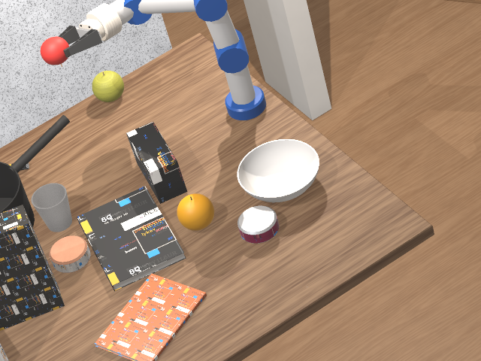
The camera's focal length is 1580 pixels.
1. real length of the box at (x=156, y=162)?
0.18 m
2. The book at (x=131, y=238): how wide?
0.17 m
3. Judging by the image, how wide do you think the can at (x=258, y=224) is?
0.08 m
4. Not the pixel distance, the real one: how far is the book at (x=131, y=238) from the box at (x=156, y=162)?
0.18 m
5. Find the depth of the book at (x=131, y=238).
3.40 m
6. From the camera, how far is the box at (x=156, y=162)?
3.44 m
